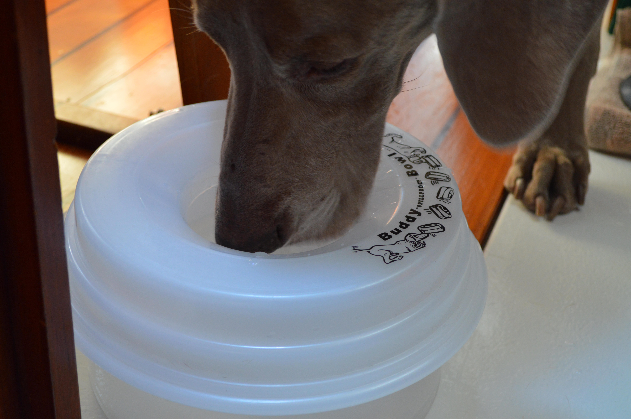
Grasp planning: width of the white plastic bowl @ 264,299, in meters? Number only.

0.285

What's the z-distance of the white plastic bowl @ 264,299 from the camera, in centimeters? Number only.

59.4

